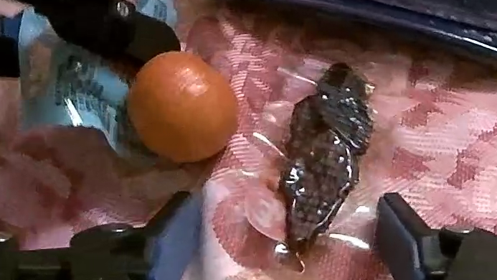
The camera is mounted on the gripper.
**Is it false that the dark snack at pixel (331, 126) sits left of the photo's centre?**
yes

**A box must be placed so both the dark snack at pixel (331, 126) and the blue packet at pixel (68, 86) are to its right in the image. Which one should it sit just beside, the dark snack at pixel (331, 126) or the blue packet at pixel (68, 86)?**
the blue packet

